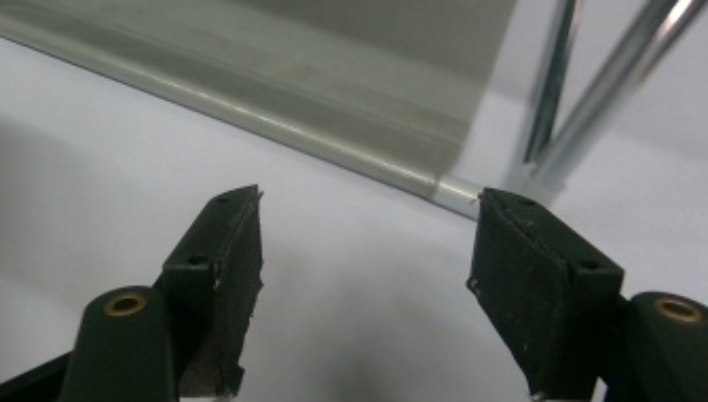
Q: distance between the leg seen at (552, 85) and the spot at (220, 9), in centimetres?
Best guess: 16.1 cm.

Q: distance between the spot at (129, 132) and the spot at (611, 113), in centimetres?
Best guess: 16.1 cm.

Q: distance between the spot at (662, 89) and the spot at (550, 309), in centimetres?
Best guess: 20.3 cm.

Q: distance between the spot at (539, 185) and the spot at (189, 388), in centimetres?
Best guess: 11.7 cm.

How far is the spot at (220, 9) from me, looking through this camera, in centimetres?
It's about 22.2 cm away.

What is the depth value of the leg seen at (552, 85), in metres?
It's 0.213 m away.

